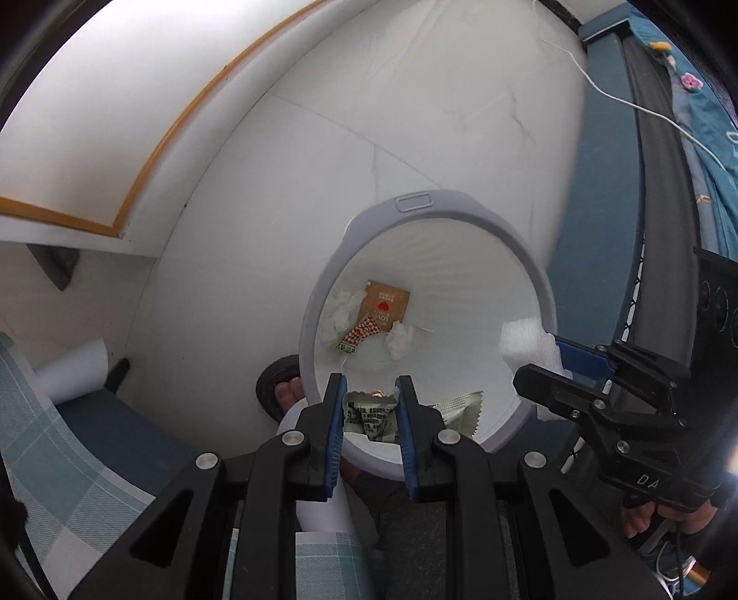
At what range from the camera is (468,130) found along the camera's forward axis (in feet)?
1.322

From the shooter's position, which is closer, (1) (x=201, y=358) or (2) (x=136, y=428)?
(2) (x=136, y=428)

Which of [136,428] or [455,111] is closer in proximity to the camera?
[136,428]

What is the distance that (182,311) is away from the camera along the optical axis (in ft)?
1.119

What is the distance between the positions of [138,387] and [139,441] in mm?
195

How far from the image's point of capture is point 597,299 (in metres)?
0.288

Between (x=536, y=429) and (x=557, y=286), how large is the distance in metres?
0.219

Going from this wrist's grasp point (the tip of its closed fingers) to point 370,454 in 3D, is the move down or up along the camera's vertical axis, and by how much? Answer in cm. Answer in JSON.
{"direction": "down", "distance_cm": 6.7}

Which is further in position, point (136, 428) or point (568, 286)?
point (568, 286)

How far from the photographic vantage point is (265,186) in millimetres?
347

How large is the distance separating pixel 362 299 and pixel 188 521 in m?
0.342

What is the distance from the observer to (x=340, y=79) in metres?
0.341

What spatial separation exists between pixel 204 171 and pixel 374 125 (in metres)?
0.263

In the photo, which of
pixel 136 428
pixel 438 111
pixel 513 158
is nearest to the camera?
pixel 136 428

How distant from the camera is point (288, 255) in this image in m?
0.368

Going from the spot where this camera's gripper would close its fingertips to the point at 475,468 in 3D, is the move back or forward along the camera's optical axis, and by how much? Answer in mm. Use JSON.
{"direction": "back", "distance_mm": 70}

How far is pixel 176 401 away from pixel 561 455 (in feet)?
1.753

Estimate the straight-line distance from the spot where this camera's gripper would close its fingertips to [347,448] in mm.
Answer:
78

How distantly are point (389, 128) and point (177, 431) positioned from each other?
58.8 cm

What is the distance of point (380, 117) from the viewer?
1.205 feet

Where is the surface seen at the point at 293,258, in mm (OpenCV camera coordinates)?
(-101, -76, 370)

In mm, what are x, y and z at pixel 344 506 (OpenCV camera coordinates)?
(-23, 191, 235)

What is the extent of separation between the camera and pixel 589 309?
0.295 m

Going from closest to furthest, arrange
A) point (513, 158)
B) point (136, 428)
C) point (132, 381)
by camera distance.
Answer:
point (136, 428) → point (132, 381) → point (513, 158)

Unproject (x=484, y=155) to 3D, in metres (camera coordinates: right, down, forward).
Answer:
(0.206, -0.280, 0.416)

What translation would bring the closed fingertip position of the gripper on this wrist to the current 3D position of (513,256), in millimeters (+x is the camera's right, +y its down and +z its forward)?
(111, -78, 63)

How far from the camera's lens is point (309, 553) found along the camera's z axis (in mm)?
161
